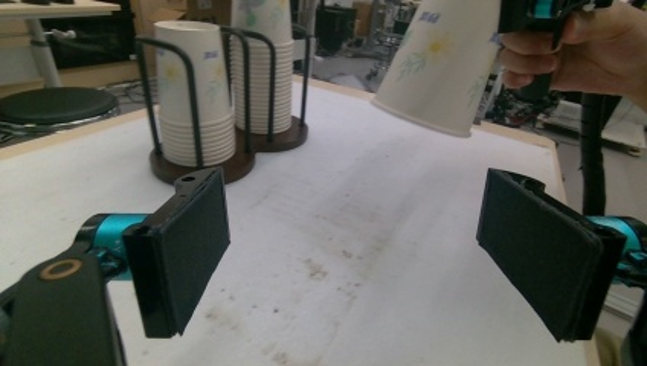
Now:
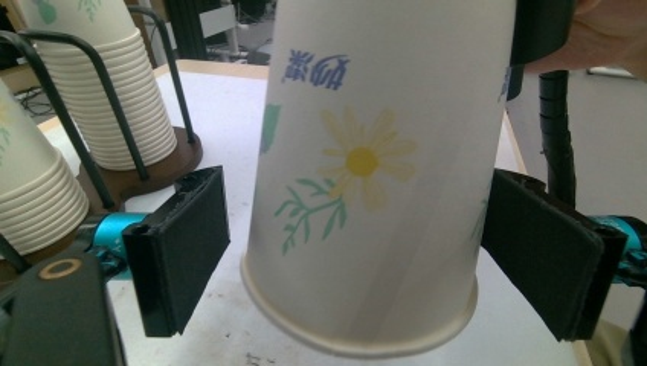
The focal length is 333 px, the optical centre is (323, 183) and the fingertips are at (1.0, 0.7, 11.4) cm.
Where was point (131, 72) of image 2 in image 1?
[284, 65]
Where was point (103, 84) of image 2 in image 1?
[270, 69]
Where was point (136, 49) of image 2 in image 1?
[289, 51]
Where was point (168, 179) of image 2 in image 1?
[283, 145]
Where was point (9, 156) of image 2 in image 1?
[217, 98]
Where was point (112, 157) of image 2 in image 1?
[256, 123]
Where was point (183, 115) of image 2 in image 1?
[302, 104]
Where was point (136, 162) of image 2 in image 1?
[269, 128]
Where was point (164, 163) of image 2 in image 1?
[283, 135]
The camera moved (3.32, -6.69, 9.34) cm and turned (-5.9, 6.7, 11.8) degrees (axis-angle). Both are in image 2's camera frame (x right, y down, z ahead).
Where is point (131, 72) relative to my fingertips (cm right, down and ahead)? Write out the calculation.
Match in image 1: (284, 65)
Lens distortion: small
Corrected for the turn = (284, 65) rotated by (5.9, -6.7, -11.8) degrees = (213, 37)
Shift in x = 213 - 131 = 82 px
Pixels from centre = 213 - 323 = -110 px
Depth = (focal length × move right - pixels from centre × move ahead) / shift = (333 × 3.32 - (-110) × 9.34) / 82 = (1105.56 - (-1027.4)) / 82 = 2132.96 / 82 = 26.0 cm
Right of the camera ≈ -15.1 cm
Down from the camera ≈ -8.8 cm
Offset = (right, down, depth) - fingertips = (-15.1, -8.8, 26.0) - (1.0, 0.7, 11.4) = (-16.1, -9.5, 14.6) cm
Between the fingers? no
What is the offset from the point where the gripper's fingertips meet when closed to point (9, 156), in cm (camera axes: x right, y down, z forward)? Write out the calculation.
Match in image 1: (217, 98)
Lens distortion: small
Corrected for the turn = (217, 98) rotated by (5.9, -6.7, -11.8) degrees = (148, 85)
Shift in x = 148 - 9 = 139 px
Pixels from centre = 148 - 323 = -175 px
Depth = (focal length × move right - pixels from centre × move ahead) / shift = (333 × 3.32 - (-175) × 9.34) / 139 = (1105.56 - (-1634.5)) / 139 = 2740.06 / 139 = 19.7 cm
Right of the camera ≈ -18.8 cm
Down from the camera ≈ -1.6 cm
Offset = (right, down, depth) - fingertips = (-18.8, -1.6, 19.7) - (1.0, 0.7, 11.4) = (-19.8, -2.3, 8.3) cm
Between the fingers? no
